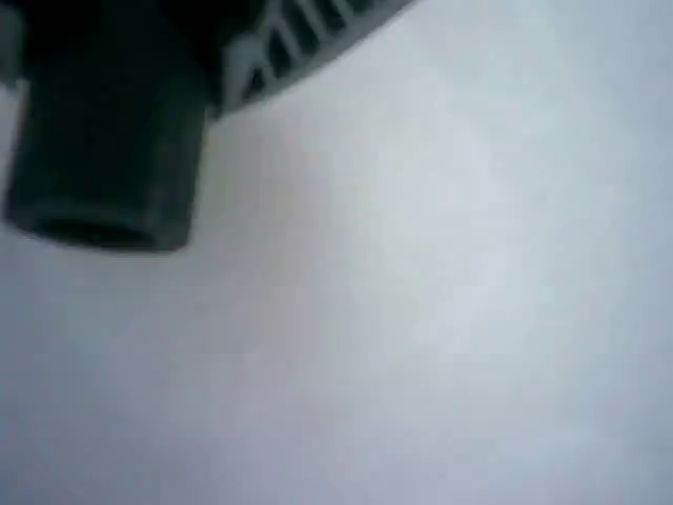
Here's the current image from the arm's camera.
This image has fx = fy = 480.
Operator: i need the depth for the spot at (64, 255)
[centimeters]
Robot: 15.2
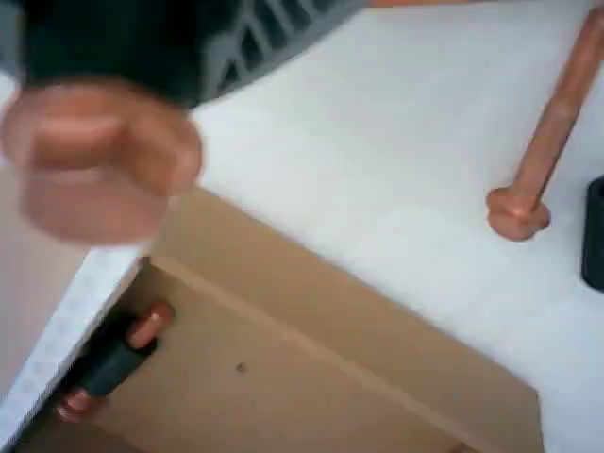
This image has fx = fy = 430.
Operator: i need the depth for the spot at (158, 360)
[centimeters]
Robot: 25.8
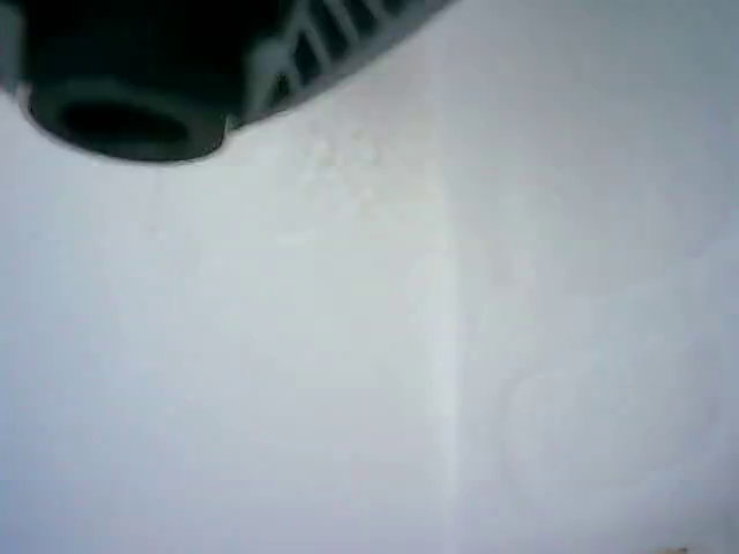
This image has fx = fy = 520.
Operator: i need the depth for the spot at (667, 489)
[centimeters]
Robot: 23.6
